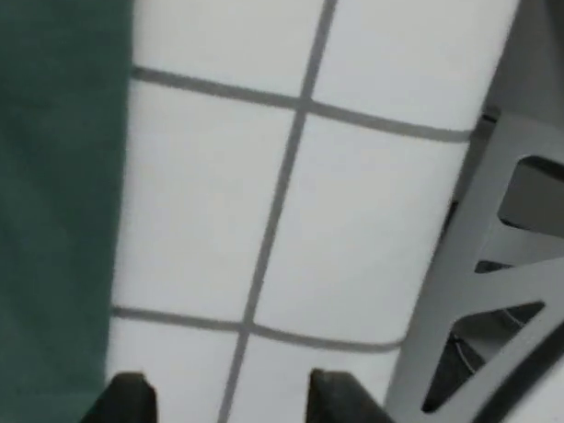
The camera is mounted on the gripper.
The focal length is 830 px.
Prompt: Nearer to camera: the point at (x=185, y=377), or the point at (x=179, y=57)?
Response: The point at (x=179, y=57)

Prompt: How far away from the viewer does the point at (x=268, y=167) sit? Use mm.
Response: 160 mm

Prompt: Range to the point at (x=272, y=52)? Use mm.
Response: 152 mm

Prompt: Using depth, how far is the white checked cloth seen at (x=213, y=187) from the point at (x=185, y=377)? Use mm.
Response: 43 mm

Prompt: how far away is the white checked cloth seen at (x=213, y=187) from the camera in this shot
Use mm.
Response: 158 mm

